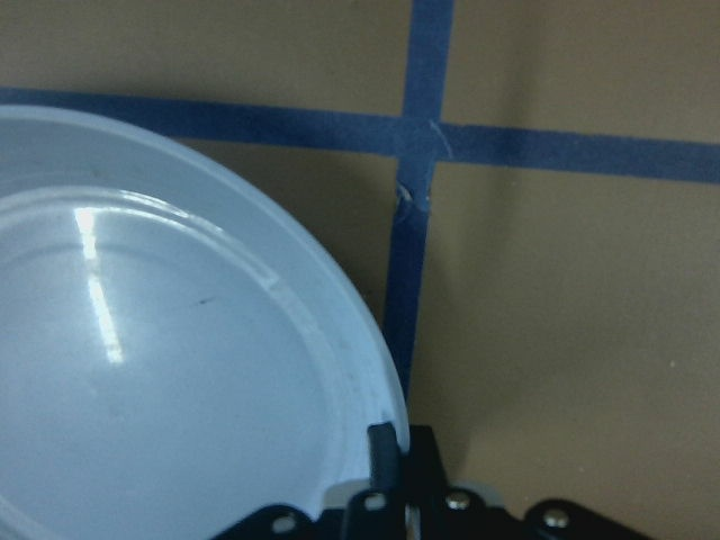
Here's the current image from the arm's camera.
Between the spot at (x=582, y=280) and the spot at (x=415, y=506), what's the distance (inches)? 2.9
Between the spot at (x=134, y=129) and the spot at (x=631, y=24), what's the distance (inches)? 4.8
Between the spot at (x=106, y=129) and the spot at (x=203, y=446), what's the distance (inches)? 4.0
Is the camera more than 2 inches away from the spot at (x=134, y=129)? yes
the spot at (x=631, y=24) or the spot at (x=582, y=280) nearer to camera spot at (x=631, y=24)
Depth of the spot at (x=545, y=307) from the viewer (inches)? 5.8
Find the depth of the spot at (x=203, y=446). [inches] 6.6
